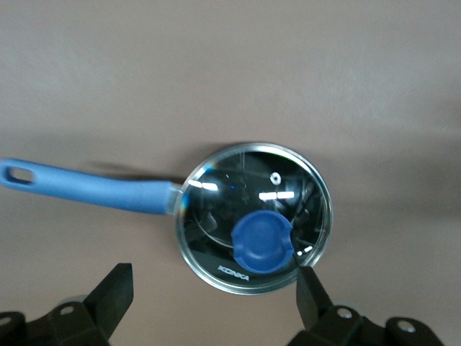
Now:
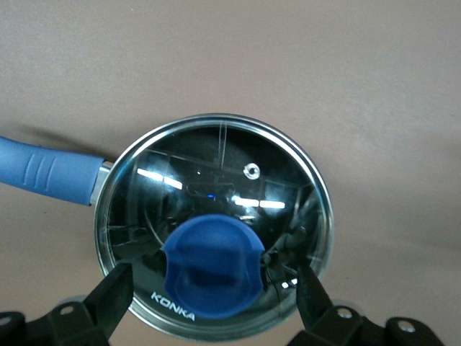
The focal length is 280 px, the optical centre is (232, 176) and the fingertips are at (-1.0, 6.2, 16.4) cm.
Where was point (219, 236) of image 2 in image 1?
[264, 223]
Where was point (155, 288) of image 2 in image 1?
[220, 263]
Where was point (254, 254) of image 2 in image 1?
[286, 231]
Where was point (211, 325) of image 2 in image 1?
[258, 283]
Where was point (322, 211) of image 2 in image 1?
[323, 198]
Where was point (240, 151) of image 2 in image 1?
[265, 164]
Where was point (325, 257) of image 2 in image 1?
[329, 228]
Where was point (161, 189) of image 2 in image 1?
[216, 198]
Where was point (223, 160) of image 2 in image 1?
[255, 174]
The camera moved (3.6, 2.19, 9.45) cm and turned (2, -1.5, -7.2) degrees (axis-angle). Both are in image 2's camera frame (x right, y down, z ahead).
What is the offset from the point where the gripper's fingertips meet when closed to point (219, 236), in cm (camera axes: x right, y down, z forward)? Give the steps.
Same point in image 1: (264, 223)
Lens distortion: small
Corrected for the turn = (264, 223) rotated by (-2, 1.5, 7.2) degrees = (265, 237)
Shift in x = 265 - 219 = 46 px
Pixels from centre = 265 - 232 = 33 px
Depth = (focal length × move right - pixels from centre × move ahead) / shift = (280 × 3.6 - 33 × 9.45) / 46 = (1008 - 311.85) / 46 = 696.15 / 46 = 15.1 cm
Right of the camera = (x - centre x) × depth / focal length = (219 - 232) × 15.1 / 280 = -0.7 cm
Down from the camera = (y - centre y) × depth / focal length = (236 - 176) × 15.1 / 280 = 3.2 cm
From the fingertips = (right, down, depth) - fingertips = (-0.7, 3.2, 15.1) - (-1.0, 6.2, 16.4) = (0.3, -3.0, -1.3) cm
Between the fingers? no
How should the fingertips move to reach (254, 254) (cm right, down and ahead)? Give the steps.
Same point in image 1: (286, 231)
Lens distortion: small
Corrected for the turn = (286, 231) rotated by (-2, 1.5, 7.2) degrees = (286, 248)
Shift in x = 286 - 254 = 32 px
Pixels from centre = 286 - 232 = 54 px
Depth = (focal length × move right - pixels from centre × move ahead) / shift = (280 × 3.6 - 54 × 9.45) / 32 = (1008 - 510.3) / 32 = 497.7 / 32 = 15.6 cm
Right of the camera = (x - centre x) × depth / focal length = (254 - 232) × 15.6 / 280 = 1.2 cm
Down from the camera = (y - centre y) × depth / focal length = (254 - 176) × 15.6 / 280 = 4.3 cm
From the fingertips = (right, down, depth) - fingertips = (1.2, 4.3, 15.6) - (-1.0, 6.2, 16.4) = (2.2, -1.9, -0.8) cm
Between the fingers? no
